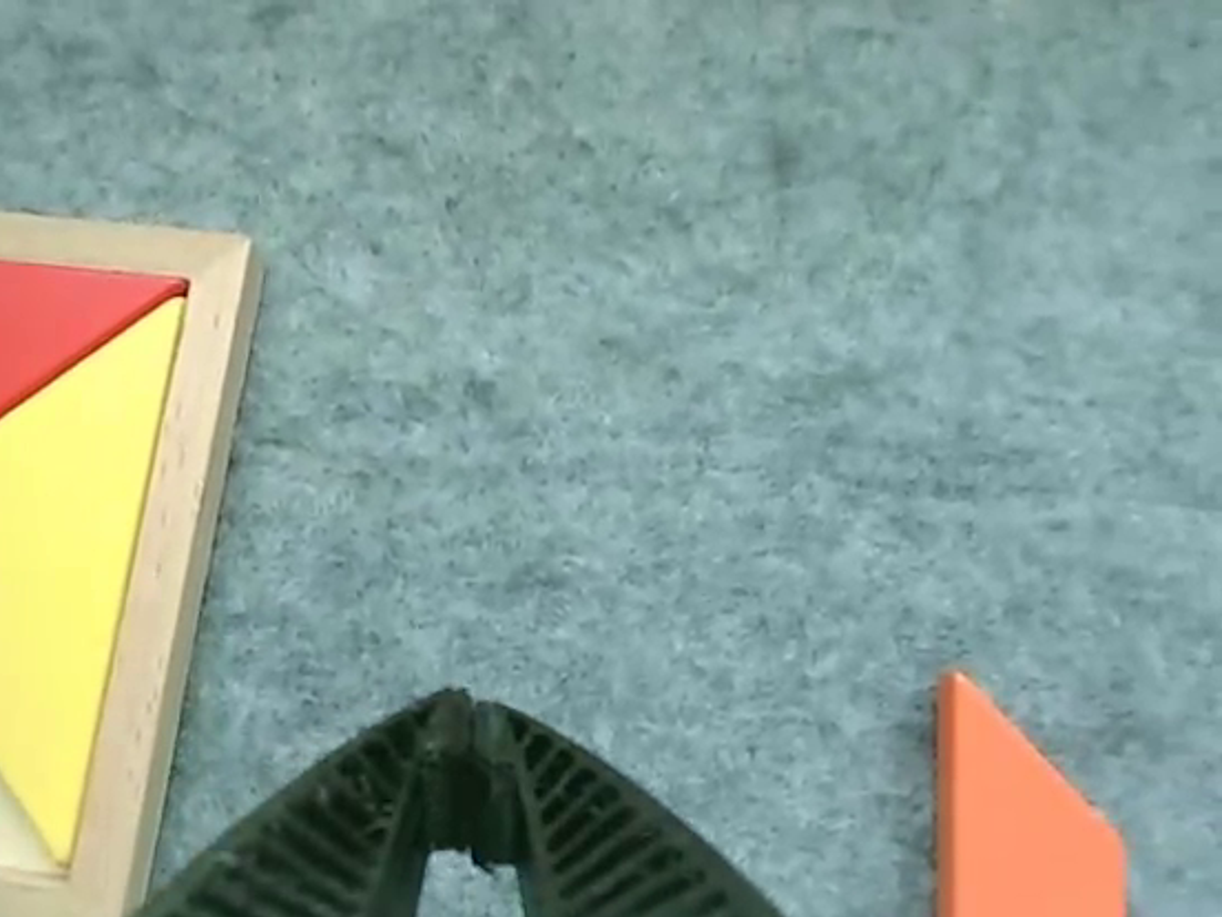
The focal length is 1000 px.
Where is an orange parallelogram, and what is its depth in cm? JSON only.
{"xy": [1030, 876], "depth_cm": 14.9}
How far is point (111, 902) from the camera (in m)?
0.15
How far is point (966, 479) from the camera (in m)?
0.17
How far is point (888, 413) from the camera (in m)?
0.17
